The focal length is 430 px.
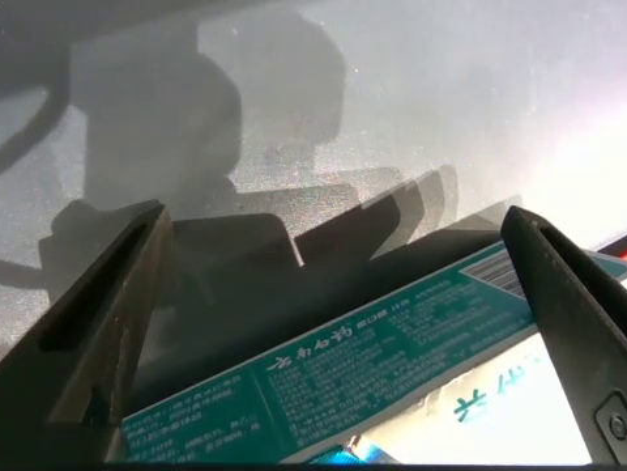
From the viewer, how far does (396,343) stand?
130mm

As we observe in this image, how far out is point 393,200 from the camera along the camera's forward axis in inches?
5.61

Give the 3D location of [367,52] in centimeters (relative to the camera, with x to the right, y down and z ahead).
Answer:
(1.7, -5.7, 13.4)

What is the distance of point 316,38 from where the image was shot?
129mm

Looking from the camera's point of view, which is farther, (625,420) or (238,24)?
(238,24)

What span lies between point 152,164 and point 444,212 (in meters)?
0.096

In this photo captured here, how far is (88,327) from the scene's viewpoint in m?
0.083

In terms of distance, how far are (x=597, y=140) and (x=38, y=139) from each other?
0.189 m

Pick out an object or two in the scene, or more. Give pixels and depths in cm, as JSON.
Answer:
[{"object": "toothpaste box", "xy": [333, 366], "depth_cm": 12.7}]

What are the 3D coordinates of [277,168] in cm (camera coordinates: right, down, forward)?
(-1.0, -2.0, 13.0)

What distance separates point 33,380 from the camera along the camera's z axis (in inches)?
2.69

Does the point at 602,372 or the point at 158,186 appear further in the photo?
the point at 158,186

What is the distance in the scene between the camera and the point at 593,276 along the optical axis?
95 mm

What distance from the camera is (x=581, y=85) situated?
0.526 feet

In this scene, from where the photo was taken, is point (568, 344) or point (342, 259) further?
point (342, 259)

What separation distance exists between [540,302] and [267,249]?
7.7 cm

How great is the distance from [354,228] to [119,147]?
0.074 m

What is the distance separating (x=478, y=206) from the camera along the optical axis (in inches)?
5.97
